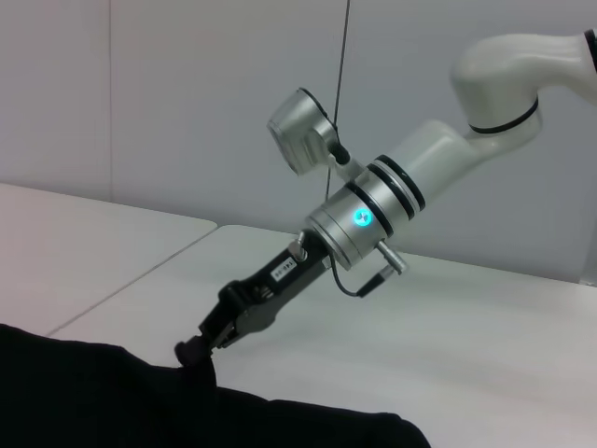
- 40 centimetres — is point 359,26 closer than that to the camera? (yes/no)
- No
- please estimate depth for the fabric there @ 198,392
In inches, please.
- 17.9 inches from the camera.
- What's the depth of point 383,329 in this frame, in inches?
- The depth is 24.2 inches.
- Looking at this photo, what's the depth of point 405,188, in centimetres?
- I'd say 47.3 centimetres.
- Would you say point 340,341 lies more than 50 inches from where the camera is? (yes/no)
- No
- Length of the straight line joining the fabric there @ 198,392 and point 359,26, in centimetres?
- It's about 58.0 centimetres.
